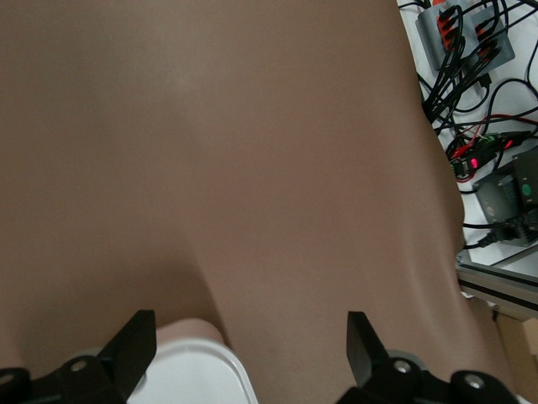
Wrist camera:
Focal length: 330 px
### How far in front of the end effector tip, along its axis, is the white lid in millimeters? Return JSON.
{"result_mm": 139}

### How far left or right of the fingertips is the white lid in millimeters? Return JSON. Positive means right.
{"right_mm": -65}

